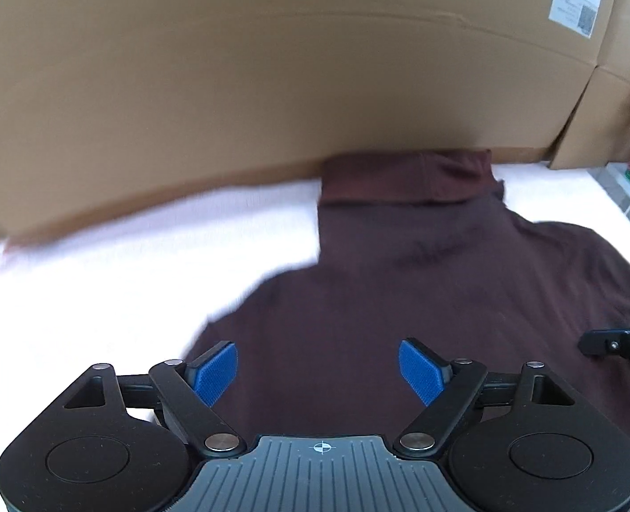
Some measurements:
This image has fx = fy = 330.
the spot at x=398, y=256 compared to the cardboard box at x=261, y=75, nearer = The cardboard box at x=261, y=75
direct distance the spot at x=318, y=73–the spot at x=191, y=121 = 10.6 centimeters
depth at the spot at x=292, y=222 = 29.1 centimeters
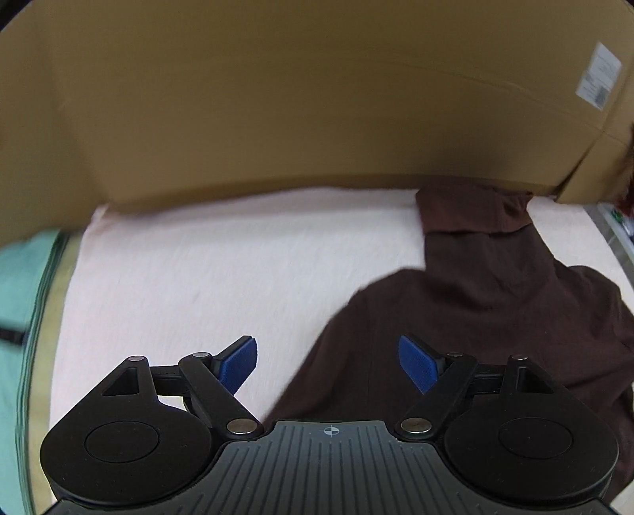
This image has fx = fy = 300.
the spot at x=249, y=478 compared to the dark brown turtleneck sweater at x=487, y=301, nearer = The spot at x=249, y=478
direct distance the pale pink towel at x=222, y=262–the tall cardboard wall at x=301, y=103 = 18.5 centimeters
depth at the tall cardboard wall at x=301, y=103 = 26.5 centimeters
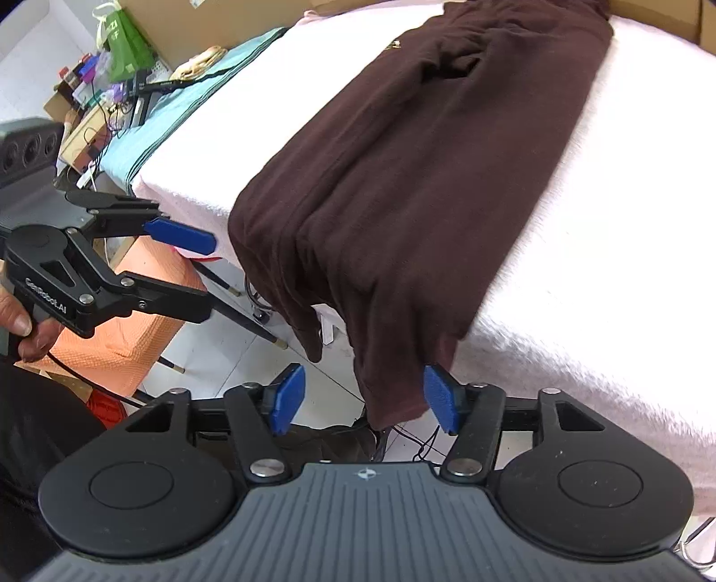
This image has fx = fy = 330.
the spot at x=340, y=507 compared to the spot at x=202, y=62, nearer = The spot at x=340, y=507
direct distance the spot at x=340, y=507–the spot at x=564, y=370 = 10.9 centimeters
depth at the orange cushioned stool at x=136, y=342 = 60.0 centimeters
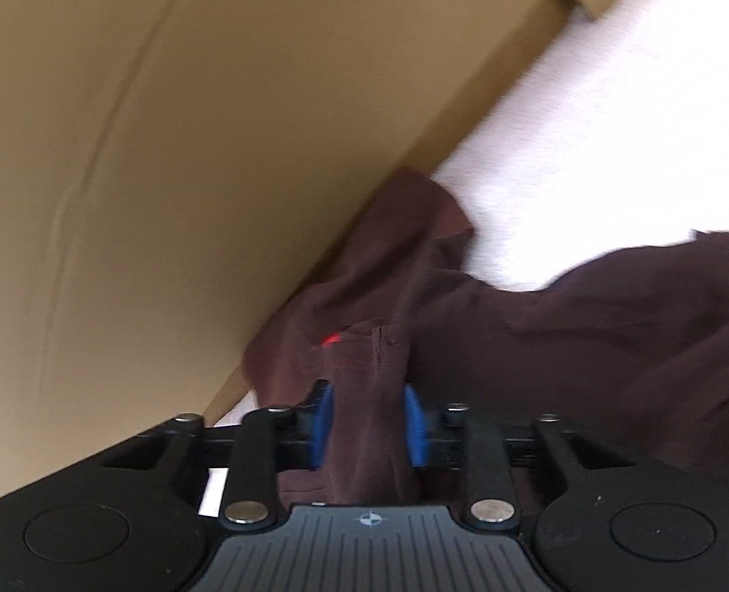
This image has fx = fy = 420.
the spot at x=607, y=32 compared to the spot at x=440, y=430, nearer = The spot at x=440, y=430
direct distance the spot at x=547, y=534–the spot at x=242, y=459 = 5.5 centimeters
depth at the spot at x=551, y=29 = 15.9 centimeters
